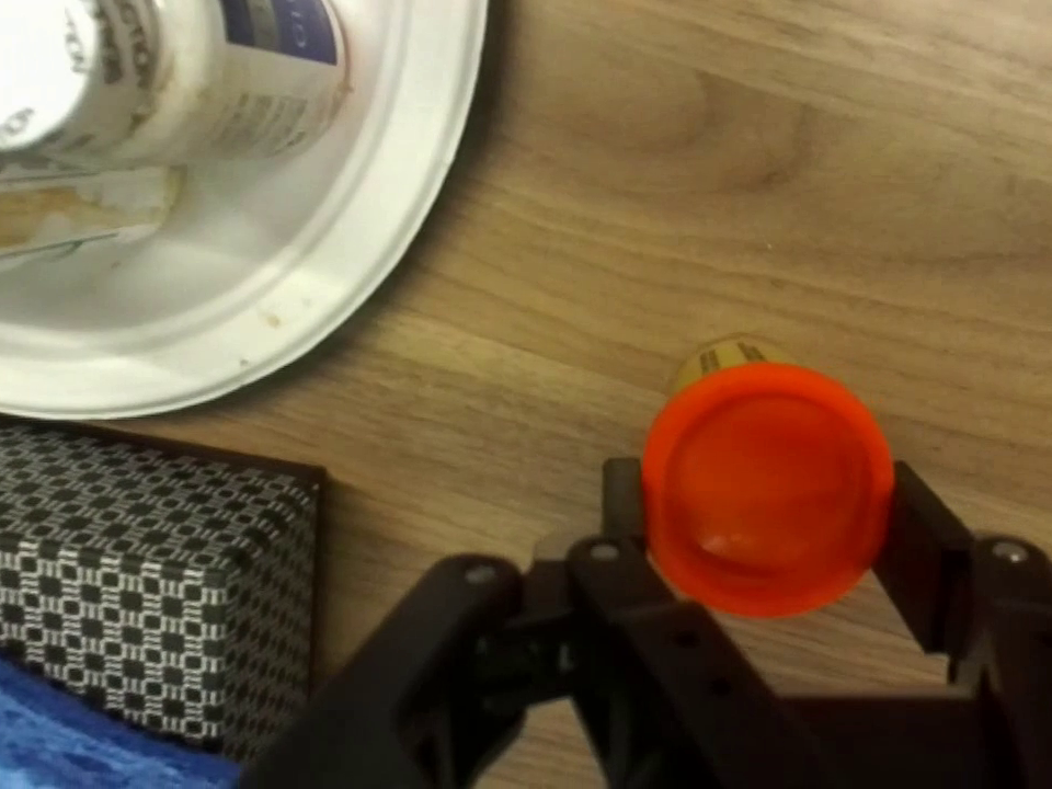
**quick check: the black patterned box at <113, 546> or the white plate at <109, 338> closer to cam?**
The black patterned box.

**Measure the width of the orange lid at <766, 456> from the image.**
Around 47mm.

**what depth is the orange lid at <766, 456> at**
Around 153mm.

